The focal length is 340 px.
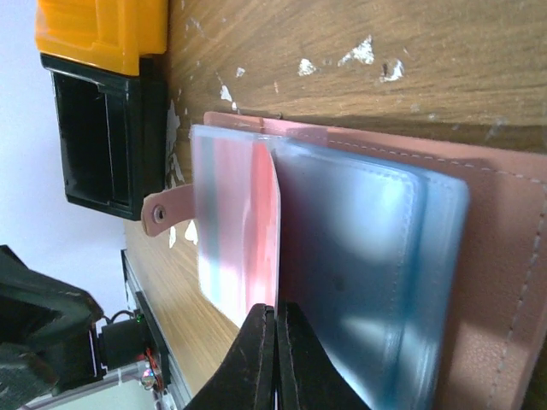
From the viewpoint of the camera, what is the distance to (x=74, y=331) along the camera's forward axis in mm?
142

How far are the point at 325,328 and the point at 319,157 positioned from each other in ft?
0.162

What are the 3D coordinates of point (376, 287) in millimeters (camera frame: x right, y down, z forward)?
(24, 19, 80)

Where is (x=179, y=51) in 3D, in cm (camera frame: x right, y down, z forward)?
(-6.3, -10.2, 21.9)

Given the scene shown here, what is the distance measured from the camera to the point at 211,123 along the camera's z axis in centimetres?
17.7

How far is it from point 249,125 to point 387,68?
72mm

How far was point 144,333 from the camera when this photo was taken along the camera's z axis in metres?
0.471

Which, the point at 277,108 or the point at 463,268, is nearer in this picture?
the point at 463,268

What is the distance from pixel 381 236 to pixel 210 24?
14.7 cm

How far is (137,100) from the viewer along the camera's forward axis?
0.225 m

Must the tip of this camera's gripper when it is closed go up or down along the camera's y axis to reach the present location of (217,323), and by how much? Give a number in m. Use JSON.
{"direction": "down", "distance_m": 0.044}

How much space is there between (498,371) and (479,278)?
0.059ft

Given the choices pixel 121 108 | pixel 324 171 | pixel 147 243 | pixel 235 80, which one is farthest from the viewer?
pixel 147 243

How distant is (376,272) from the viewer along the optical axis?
0.259ft

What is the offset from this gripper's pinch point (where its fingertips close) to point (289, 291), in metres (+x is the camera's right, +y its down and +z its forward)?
(0.004, -0.005, 0.014)

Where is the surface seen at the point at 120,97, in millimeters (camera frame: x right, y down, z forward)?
(-103, -72, 221)

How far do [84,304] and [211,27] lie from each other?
142mm

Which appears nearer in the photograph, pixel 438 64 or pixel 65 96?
pixel 438 64

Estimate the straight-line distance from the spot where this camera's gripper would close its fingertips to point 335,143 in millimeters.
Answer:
54

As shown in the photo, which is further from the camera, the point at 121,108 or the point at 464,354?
the point at 121,108

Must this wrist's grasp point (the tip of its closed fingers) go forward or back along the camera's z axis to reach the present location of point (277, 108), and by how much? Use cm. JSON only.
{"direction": "forward", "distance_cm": 2.9}

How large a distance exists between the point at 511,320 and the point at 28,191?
2.561 ft

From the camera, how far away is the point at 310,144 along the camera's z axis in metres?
0.101

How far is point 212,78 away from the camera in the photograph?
17.6cm

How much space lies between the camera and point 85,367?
1.372ft

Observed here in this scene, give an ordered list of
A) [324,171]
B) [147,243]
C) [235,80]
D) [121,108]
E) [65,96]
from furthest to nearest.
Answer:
[147,243], [65,96], [121,108], [235,80], [324,171]

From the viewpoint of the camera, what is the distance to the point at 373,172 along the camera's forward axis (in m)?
0.076
